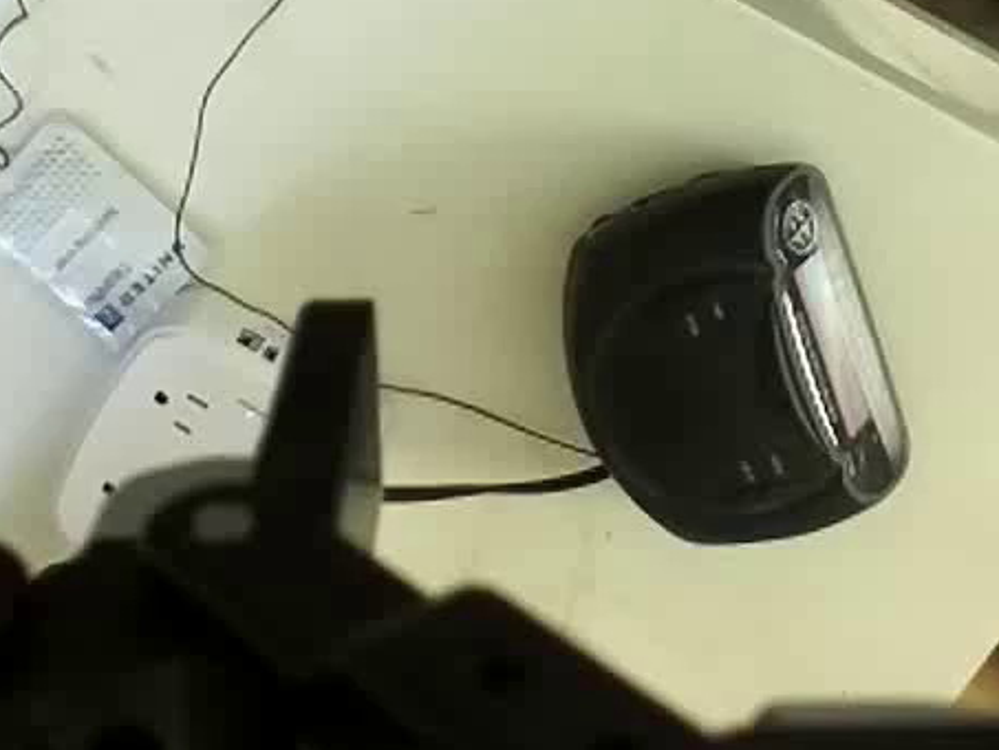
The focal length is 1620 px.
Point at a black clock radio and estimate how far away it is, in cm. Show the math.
Position in the image: (728, 367)
Endpoints: (671, 188), (777, 536)
Span in the image = sqrt((777 - 671)^2 + (536 - 188)^2) = 364 px
Actual span ≈ 13.3 cm
Depth = focal length * actual span / span in the image = 1620 * 13.3 / 364 = 59.2 cm
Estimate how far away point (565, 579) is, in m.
0.646
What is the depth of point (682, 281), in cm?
55.0
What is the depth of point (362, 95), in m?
0.589
